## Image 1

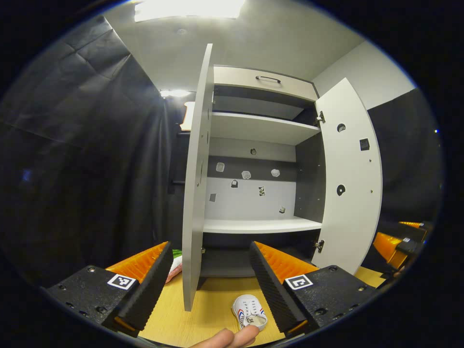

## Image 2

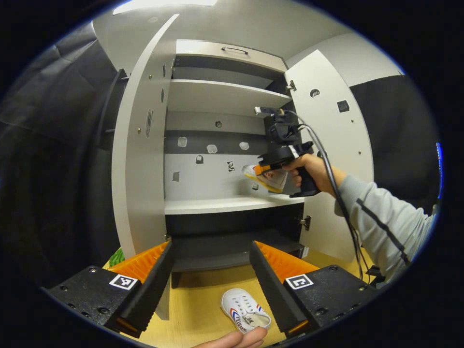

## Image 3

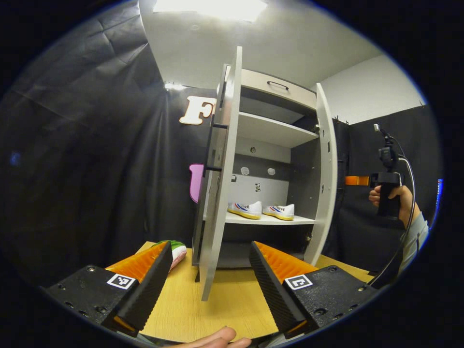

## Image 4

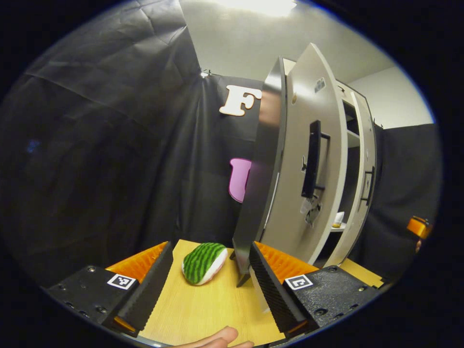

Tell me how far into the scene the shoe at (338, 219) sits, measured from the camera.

50.1 centimeters

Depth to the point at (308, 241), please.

22.2 centimeters

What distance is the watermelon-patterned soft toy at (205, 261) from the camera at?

45.9 centimeters

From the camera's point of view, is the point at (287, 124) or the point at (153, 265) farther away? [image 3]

the point at (287, 124)

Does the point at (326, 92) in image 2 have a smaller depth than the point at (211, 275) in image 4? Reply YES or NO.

YES

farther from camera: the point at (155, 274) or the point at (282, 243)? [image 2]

the point at (282, 243)

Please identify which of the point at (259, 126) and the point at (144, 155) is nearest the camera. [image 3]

the point at (259, 126)

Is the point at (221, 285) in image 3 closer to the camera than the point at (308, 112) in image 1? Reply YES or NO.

YES

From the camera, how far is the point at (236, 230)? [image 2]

65.1 centimeters

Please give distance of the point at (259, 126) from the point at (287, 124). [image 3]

13.6 centimeters

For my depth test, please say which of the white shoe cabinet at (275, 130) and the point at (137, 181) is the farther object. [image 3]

the point at (137, 181)

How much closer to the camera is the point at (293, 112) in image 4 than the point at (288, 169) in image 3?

51.9 centimeters

